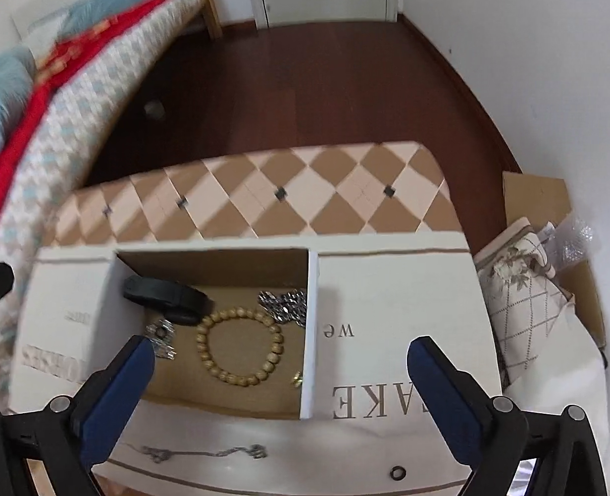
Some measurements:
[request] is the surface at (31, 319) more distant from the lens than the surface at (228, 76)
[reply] no
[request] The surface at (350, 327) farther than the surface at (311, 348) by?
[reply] around 74 millimeters
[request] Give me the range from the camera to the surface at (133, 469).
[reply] around 197 millimeters
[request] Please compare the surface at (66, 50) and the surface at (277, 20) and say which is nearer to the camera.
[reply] the surface at (66, 50)
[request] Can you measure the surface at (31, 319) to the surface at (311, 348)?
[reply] around 378 millimeters
